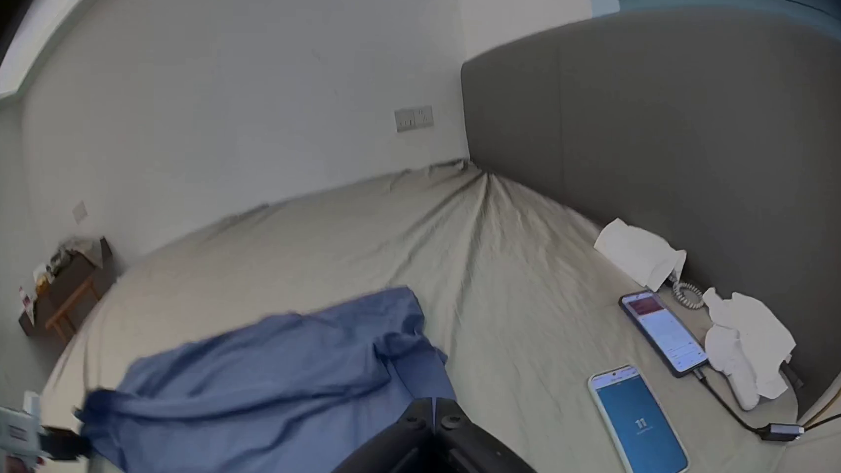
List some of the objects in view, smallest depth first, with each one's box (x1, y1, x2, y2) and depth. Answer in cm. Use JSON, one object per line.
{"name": "smartphone", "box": [619, 291, 708, 377], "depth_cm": 38.3}
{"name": "wall socket", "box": [395, 105, 434, 132], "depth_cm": 116.6}

